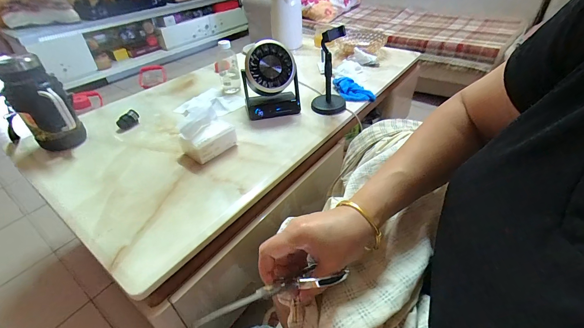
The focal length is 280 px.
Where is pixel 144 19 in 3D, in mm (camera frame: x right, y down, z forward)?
(-1085, -1064, 2070)

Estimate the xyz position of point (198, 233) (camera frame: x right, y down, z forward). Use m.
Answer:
(-0.180, 0.134, 0.543)

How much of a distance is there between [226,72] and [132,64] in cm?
163.9

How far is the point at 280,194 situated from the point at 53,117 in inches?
23.42

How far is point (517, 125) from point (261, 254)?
0.28 meters

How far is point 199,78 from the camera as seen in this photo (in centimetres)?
113.1

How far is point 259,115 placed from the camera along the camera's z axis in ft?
2.84

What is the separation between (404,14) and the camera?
2.27 m

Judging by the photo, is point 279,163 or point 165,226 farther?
point 279,163

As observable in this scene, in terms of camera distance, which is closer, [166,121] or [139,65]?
[166,121]

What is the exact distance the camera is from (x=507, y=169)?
0.25 metres

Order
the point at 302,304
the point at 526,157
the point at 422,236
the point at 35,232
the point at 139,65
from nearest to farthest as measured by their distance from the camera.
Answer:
the point at 526,157
the point at 302,304
the point at 422,236
the point at 35,232
the point at 139,65

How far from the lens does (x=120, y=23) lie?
2.03m

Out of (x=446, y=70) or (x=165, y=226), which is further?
(x=446, y=70)

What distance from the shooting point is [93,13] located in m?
1.85

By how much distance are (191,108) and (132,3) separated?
1.60m

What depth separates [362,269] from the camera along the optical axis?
34.6cm

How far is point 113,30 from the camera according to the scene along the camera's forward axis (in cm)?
204.9

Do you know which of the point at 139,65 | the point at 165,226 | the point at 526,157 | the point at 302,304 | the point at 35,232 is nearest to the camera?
the point at 526,157

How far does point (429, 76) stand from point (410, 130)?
1.31 meters

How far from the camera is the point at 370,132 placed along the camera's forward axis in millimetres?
635

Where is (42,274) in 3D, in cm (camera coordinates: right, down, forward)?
(-85.9, 38.0, 96.7)

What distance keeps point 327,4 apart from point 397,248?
2.42m
